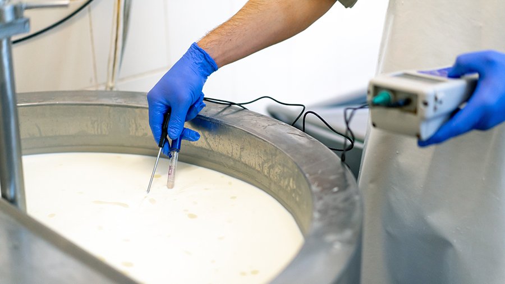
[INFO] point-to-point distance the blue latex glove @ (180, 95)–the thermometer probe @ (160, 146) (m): 0.09
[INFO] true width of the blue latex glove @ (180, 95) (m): 0.08
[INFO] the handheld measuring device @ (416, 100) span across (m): 0.09
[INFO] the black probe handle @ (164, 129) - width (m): 0.01
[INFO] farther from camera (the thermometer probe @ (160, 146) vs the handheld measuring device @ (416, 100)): thermometer probe
